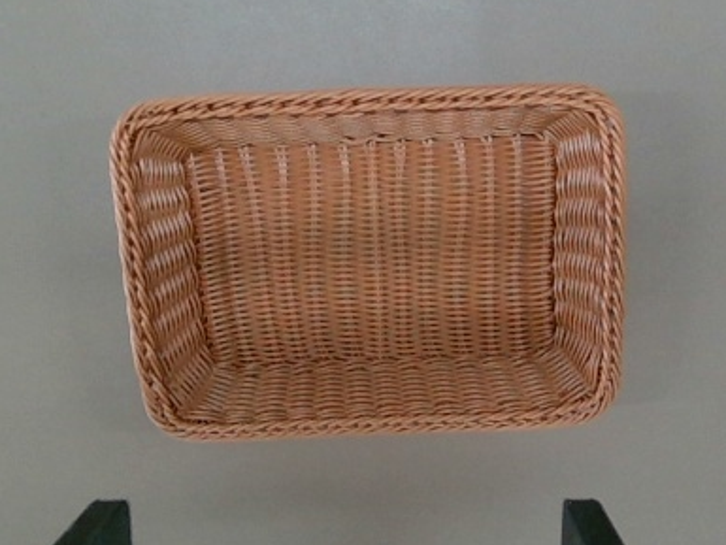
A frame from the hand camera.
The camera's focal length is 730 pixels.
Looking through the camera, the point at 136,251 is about 20 in away.
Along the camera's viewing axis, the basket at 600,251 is 20 in out.
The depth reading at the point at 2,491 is 24 in.
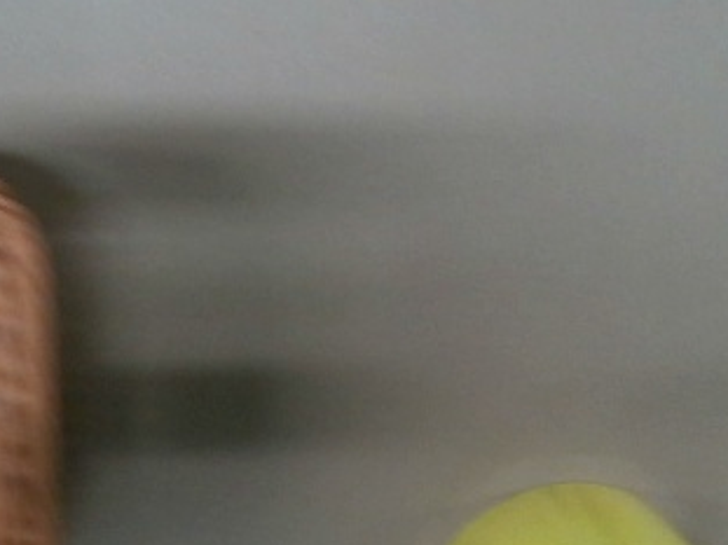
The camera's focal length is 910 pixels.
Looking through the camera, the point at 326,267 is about 12 in away.
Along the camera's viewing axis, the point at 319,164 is 12 in out.
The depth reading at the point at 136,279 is 12 in.
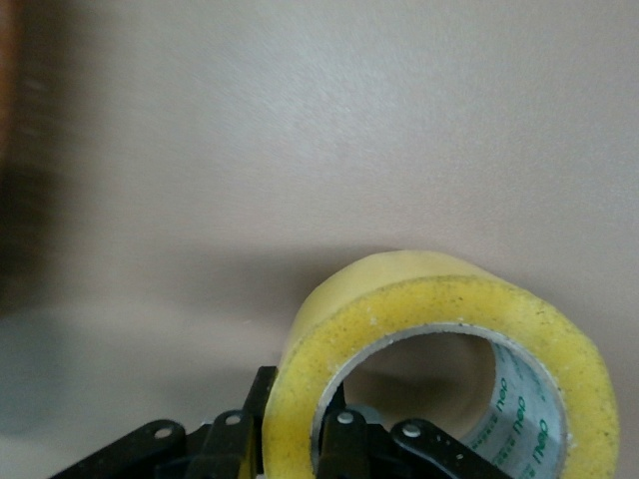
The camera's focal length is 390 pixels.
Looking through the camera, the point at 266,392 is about 5 in away.
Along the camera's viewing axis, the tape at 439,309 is 4 in out.
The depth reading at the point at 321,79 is 7 in.
